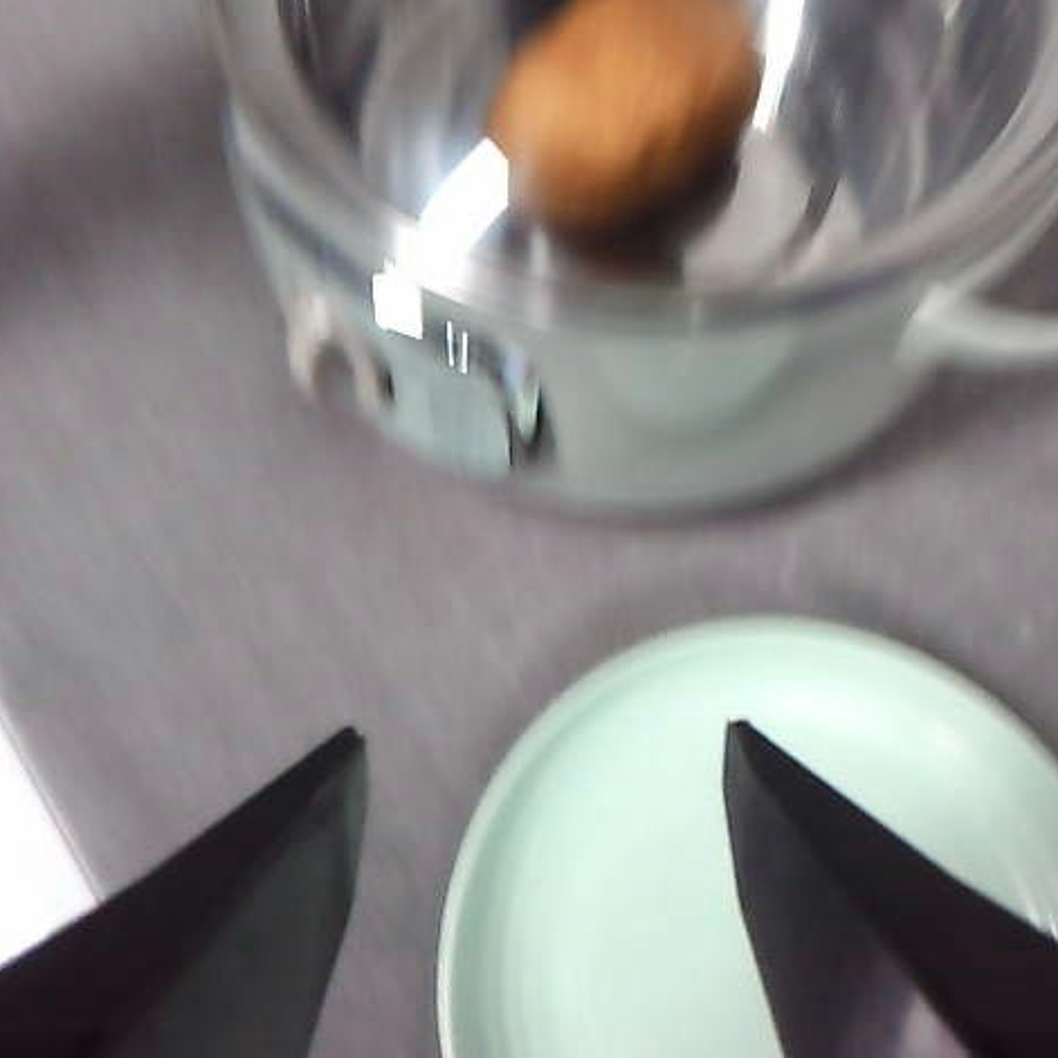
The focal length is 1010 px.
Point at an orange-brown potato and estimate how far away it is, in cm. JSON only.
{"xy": [630, 93], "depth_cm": 29.1}
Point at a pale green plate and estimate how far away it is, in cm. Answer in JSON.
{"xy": [596, 940], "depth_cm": 30.9}
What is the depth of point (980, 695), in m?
0.310
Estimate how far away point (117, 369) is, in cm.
38.2
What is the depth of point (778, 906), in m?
0.102
